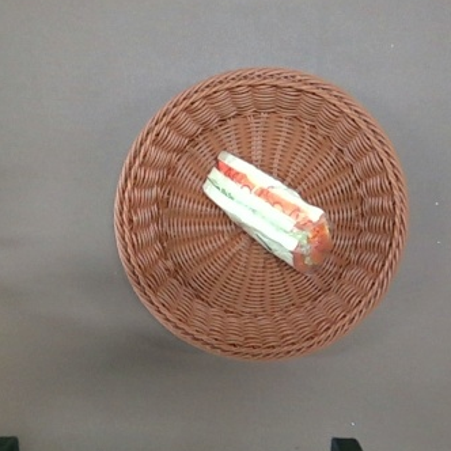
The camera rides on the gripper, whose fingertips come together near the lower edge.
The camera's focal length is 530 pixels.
Alignment to the sandwich, two components please: lateral and vertical. I need it in inches.
2.3 inches right, then 2.4 inches up

How far forward along the approach axis does the sandwich sit relative to the gripper's fingertips in inches?
Approximately 13.0 inches

